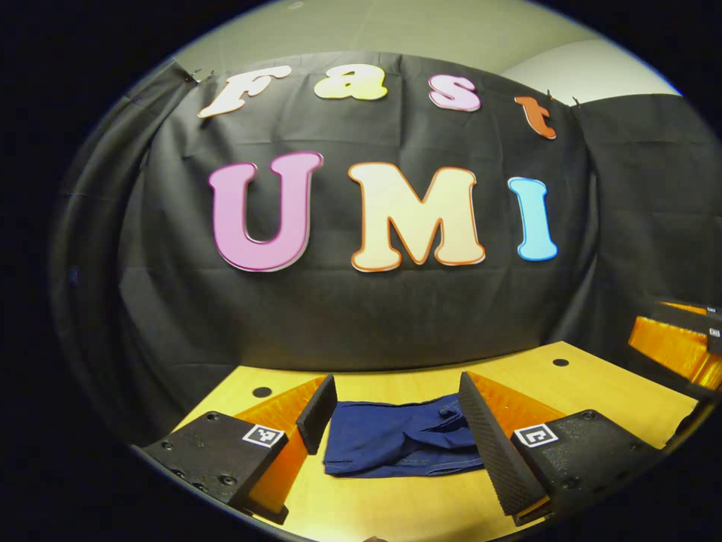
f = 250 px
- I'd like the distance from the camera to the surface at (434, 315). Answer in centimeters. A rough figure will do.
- 56cm
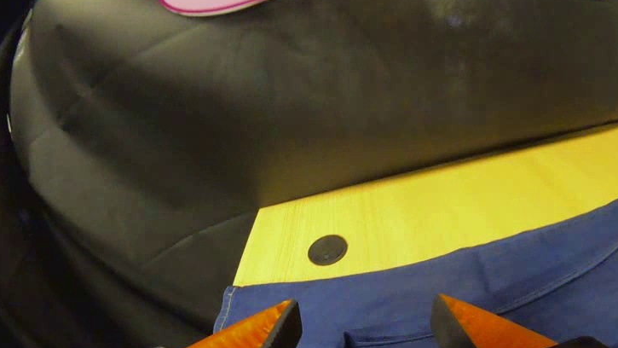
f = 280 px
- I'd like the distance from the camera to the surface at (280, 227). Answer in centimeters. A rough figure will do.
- 42cm
